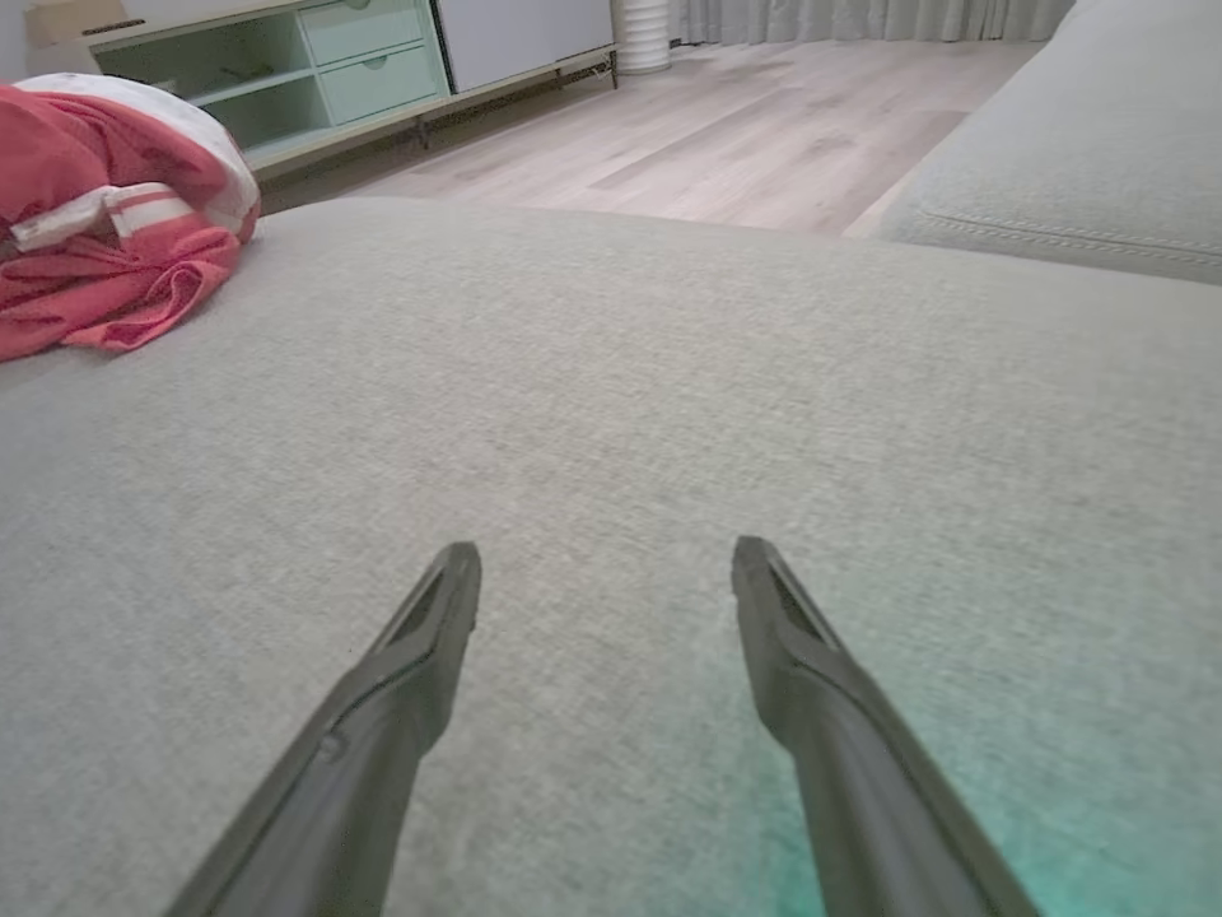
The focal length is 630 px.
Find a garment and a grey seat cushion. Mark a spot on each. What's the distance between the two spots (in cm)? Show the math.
Garment: pixel (50, 195), depth ≈ 26.6 cm
Grey seat cushion: pixel (1062, 462), depth ≈ 13.6 cm
Offset in the image plane ≈ 36.7 cm
Depth offset = 26.6 - 13.6 = 13.0 cm
Total distance = √(offset in the image plane² + depth offset²) = √(36.7² + 13.0²) = 38.9 cm
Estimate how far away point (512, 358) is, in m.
0.206
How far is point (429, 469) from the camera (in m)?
0.168
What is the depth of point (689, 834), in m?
0.093
